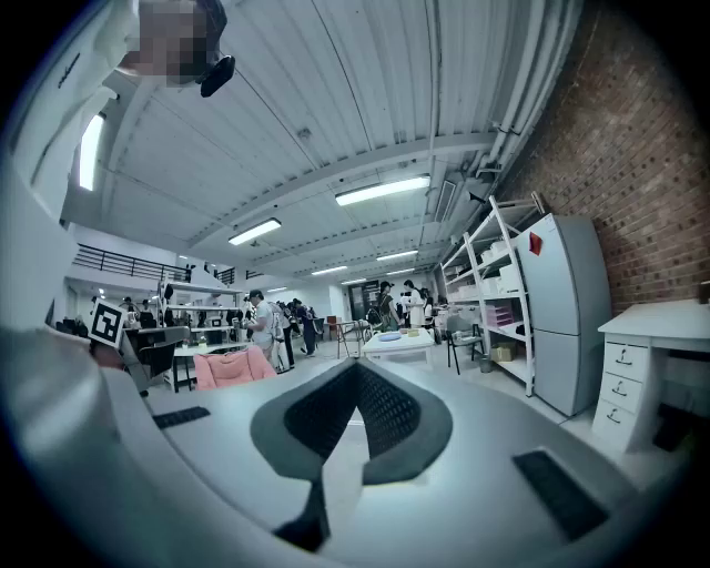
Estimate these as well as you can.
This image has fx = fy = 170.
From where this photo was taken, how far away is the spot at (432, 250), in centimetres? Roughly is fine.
488cm
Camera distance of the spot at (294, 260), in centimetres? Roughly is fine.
474cm
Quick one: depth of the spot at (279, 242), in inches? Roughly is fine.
153in
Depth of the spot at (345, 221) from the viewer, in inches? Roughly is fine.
135in
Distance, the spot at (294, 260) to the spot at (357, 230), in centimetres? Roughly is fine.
215cm
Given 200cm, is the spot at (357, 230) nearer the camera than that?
no
